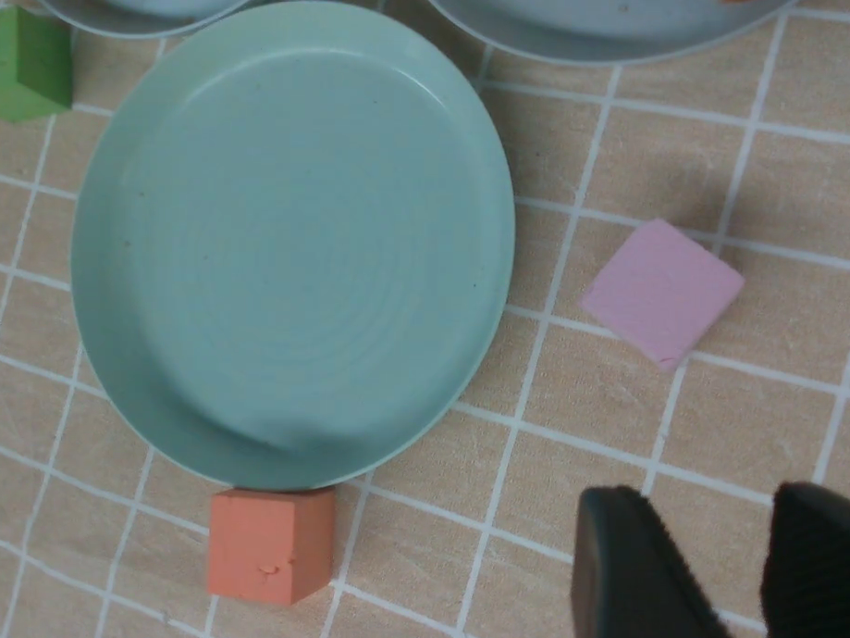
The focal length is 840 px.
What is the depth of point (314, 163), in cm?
33.5
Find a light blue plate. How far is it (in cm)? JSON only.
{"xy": [294, 251], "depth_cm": 33.6}
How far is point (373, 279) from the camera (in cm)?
32.3
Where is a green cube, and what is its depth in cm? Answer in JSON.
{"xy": [14, 70], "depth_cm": 35.1}
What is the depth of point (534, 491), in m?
0.299
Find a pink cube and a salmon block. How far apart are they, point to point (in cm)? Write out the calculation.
Pink cube: at (659, 294), depth: about 25.6 cm
Salmon block: at (269, 526), depth: about 29.5 cm
Offset in the image plane: about 14.6 cm
Depth offset = 29.5 - 25.6 = 3.9 cm
Distance = sqrt(offset in the image plane^2 + depth offset^2) = sqrt(14.6^2 + 3.9^2) = 15.1 cm
